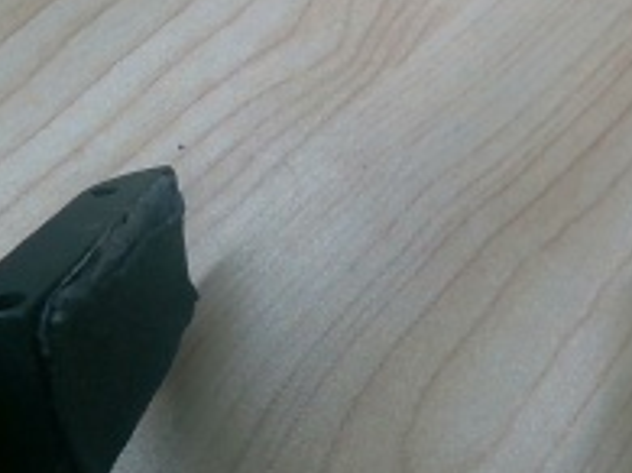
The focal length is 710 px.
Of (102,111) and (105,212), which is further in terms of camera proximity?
(102,111)

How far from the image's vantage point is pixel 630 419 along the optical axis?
3.63 inches

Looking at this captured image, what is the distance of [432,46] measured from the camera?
120 millimetres

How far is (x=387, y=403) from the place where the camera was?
9.7cm

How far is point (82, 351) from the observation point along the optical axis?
0.07 meters

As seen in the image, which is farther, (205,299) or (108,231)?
(205,299)

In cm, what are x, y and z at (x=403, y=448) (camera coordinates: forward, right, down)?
(9.4, 1.2, 2.8)

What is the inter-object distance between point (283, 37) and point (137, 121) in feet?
0.09

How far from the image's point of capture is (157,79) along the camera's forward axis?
0.403ft

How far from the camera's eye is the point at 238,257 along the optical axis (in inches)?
4.25

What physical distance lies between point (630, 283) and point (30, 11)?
0.369 ft

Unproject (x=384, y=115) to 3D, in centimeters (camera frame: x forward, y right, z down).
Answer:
(11.6, 1.1, -2.0)

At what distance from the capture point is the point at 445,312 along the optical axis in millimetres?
101

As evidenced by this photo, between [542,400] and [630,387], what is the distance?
1.3 centimetres

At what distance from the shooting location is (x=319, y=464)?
94mm

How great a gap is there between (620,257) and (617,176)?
0.01 meters

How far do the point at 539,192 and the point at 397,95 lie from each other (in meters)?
0.03

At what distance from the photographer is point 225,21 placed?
12.7 centimetres

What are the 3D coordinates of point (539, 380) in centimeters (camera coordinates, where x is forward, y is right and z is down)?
(9.6, 3.1, 2.0)

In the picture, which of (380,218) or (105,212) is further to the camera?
(380,218)

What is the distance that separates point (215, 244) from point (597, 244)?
5.8 cm
